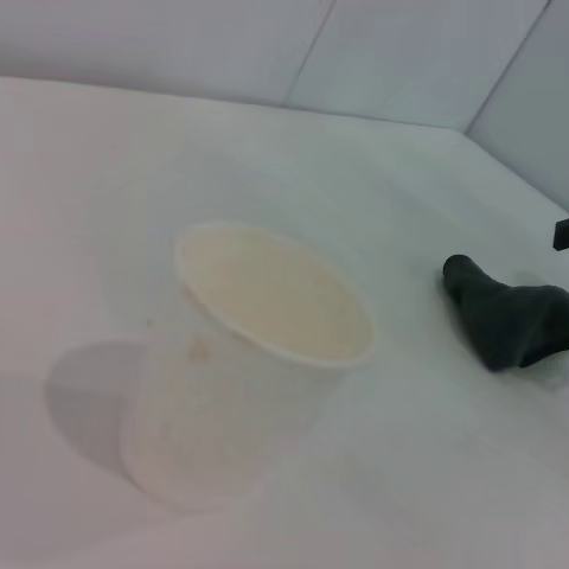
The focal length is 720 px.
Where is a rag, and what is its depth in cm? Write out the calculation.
Location: (517, 318)
Edge pixels: (459, 322), (555, 286)
Apparent size = √((555 - 459)² + (322 - 286)²) = 103 px
True size ≈ 6.9 cm
Distance = focal length × true size / apparent size = 720 × 6.9 / 103 = 48.2 cm
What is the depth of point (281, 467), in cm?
29.2
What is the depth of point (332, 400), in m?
0.345
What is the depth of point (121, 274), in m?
0.339
